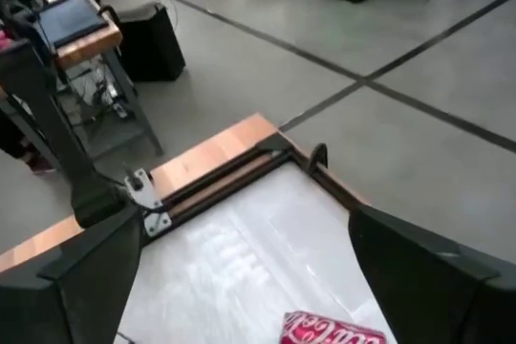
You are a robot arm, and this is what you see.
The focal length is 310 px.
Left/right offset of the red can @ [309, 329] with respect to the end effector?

For the red can @ [309, 329]: 9.9 cm to the right.

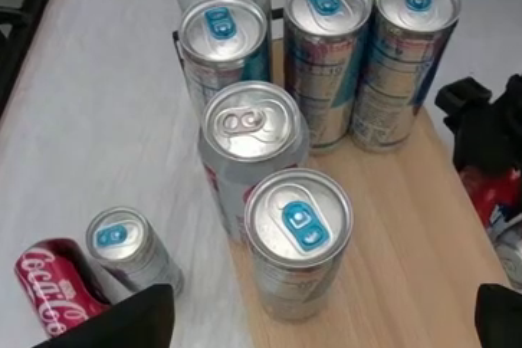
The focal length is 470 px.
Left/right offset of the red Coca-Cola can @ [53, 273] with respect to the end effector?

For the red Coca-Cola can @ [53, 273]: 22.0 cm to the left.

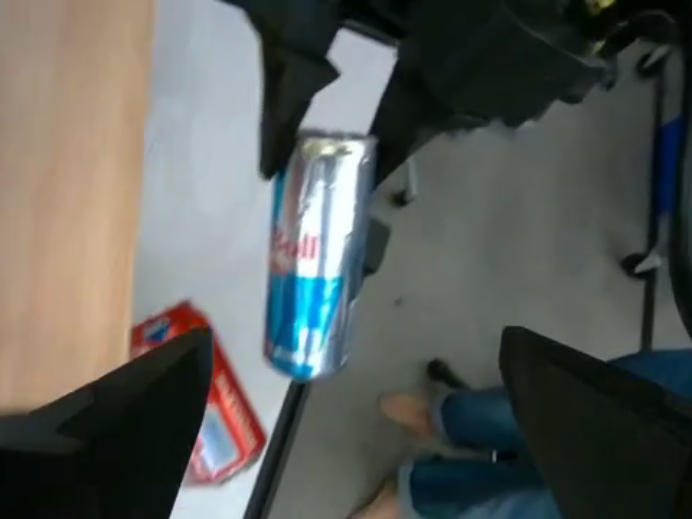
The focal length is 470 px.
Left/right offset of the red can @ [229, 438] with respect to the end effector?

For the red can @ [229, 438]: 6.4 cm to the left.

